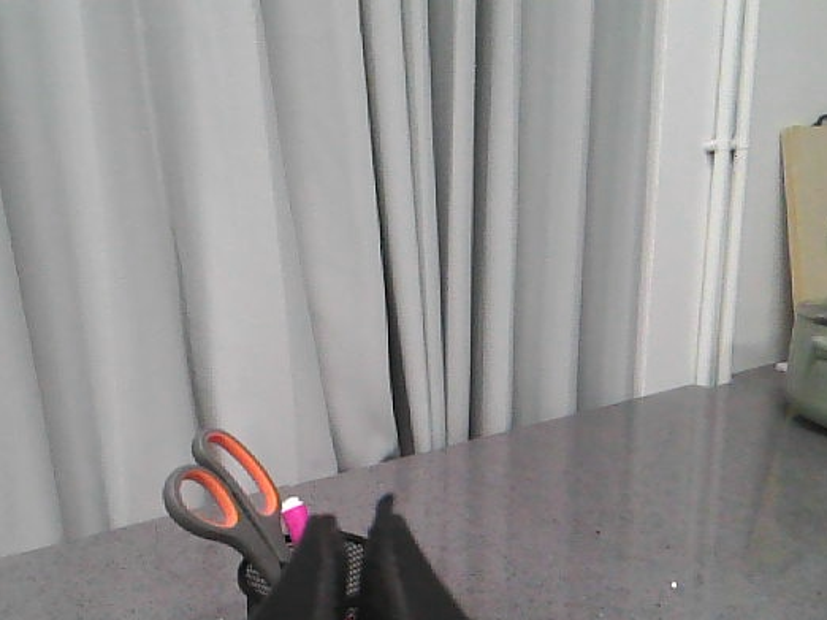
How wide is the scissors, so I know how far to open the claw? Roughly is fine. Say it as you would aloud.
Three inches
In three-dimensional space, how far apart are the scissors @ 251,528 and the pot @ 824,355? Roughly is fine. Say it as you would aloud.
Thirty inches
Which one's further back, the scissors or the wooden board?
The wooden board
